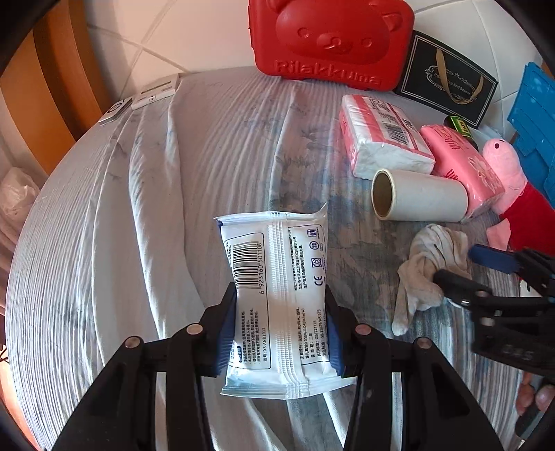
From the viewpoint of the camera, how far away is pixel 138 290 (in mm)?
134

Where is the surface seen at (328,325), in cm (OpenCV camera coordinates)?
(2.4, 4.2, 9.0)

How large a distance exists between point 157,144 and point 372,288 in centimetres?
28.5

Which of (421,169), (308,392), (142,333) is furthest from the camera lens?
(421,169)

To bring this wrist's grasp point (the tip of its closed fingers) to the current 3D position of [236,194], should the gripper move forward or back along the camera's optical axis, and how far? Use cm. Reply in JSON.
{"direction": "forward", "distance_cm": 6.1}

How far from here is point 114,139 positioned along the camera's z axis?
25.5cm

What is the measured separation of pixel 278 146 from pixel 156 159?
14.4 cm

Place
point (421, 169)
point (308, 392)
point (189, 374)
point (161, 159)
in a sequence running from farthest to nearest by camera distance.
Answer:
1. point (161, 159)
2. point (421, 169)
3. point (308, 392)
4. point (189, 374)

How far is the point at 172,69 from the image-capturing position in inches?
15.40

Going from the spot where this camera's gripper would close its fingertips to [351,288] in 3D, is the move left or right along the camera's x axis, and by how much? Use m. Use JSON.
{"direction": "right", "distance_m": 0.056}

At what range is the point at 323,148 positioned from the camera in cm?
22.7

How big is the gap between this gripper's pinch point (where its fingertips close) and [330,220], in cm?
8.1

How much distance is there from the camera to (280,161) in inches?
8.37

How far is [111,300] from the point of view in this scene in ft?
0.421

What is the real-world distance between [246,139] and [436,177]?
0.697 ft

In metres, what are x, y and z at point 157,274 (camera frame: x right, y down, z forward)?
(-0.086, 0.029, 0.136)

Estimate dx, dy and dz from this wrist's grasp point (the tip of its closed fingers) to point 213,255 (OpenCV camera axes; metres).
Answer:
(-0.049, -0.018, 0.031)

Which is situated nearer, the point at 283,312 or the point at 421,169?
the point at 283,312

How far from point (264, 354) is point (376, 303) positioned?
0.095 metres

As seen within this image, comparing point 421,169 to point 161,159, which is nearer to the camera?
point 421,169

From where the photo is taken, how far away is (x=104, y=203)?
0.590 ft

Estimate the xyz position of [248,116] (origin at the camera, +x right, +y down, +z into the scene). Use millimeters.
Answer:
(-38, -166, 266)

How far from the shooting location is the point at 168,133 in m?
0.237

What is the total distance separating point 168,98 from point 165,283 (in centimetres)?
37.4

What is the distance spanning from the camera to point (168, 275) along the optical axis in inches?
5.41

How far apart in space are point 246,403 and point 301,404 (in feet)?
0.113

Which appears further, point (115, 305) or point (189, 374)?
point (115, 305)
